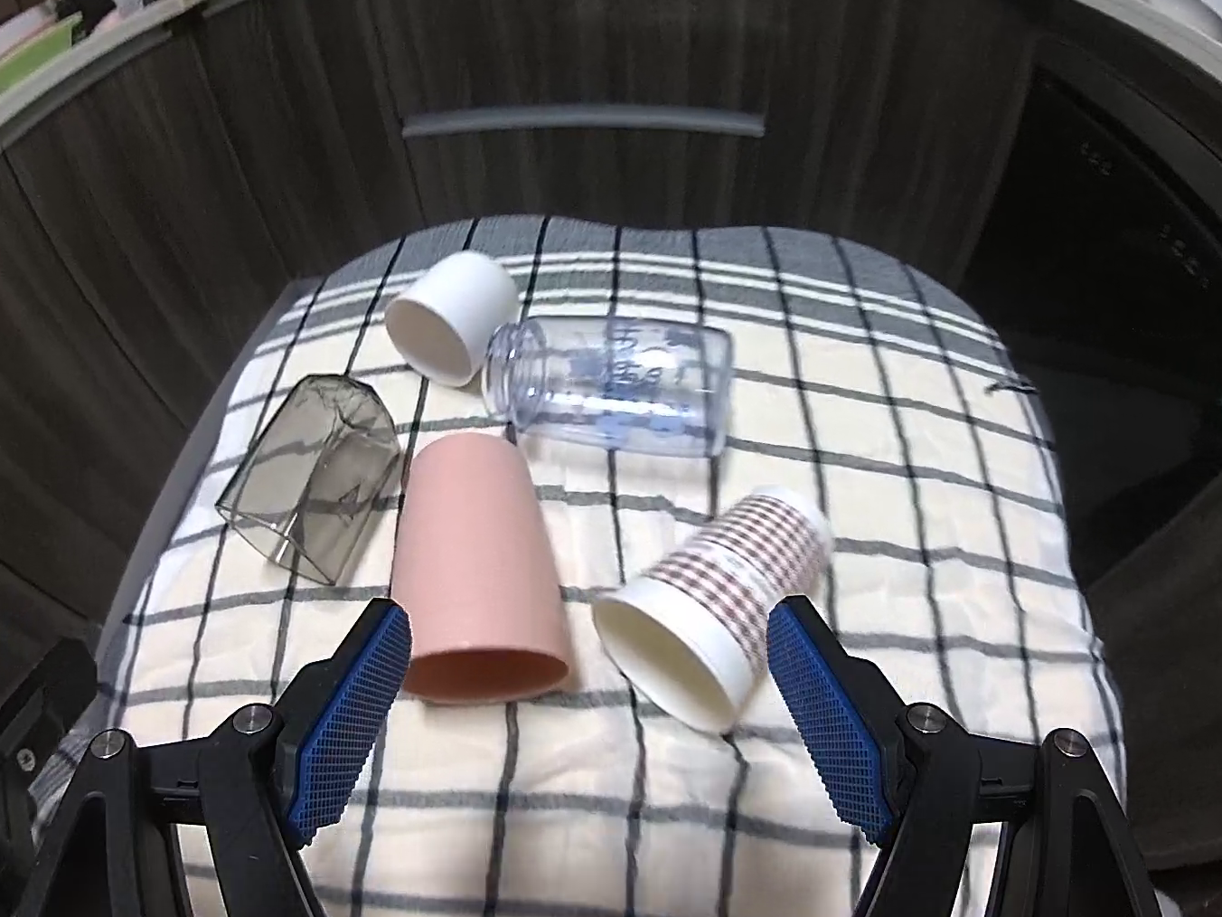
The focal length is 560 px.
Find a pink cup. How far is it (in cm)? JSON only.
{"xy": [476, 581], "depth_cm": 19.8}
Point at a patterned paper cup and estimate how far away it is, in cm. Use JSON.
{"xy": [681, 629], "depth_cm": 17.8}
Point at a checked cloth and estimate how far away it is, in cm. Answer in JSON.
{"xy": [571, 850], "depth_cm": 19.1}
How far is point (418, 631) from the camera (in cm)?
18.7
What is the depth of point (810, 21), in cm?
55.5
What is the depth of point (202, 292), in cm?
84.0
